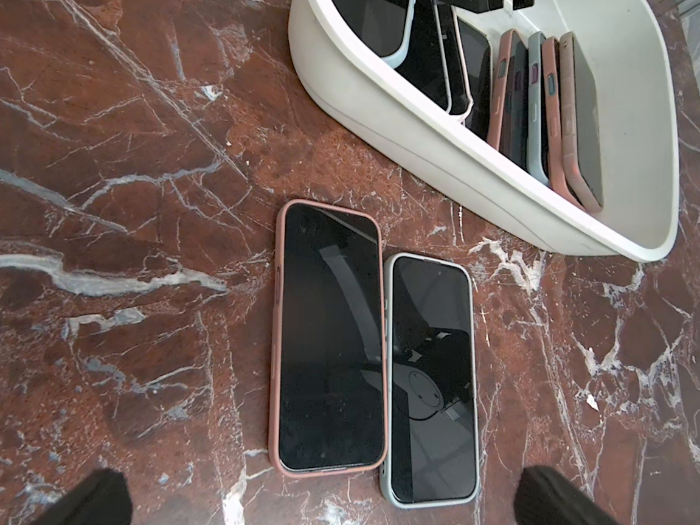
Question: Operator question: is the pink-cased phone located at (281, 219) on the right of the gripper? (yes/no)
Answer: No.

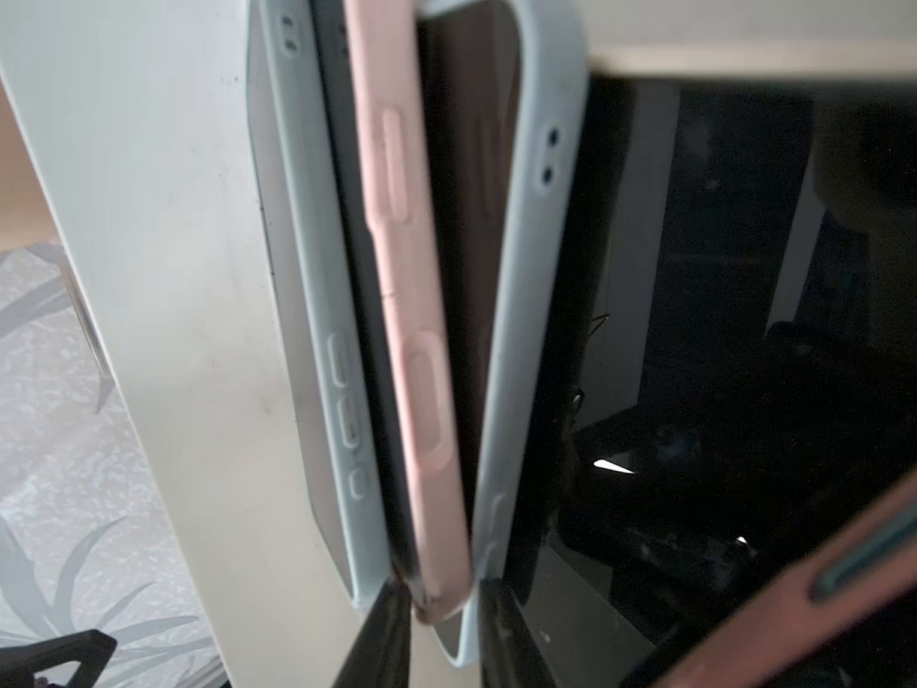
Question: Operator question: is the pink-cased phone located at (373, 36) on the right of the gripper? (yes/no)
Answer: No.

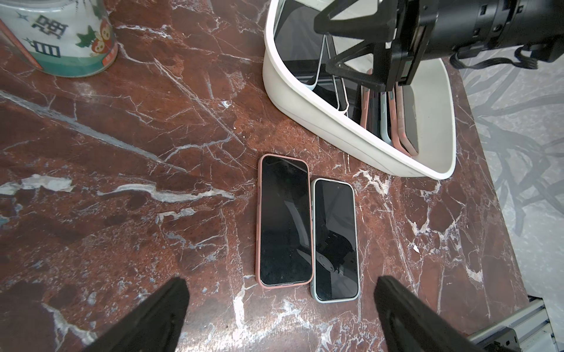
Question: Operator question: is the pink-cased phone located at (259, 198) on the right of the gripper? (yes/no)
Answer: No.

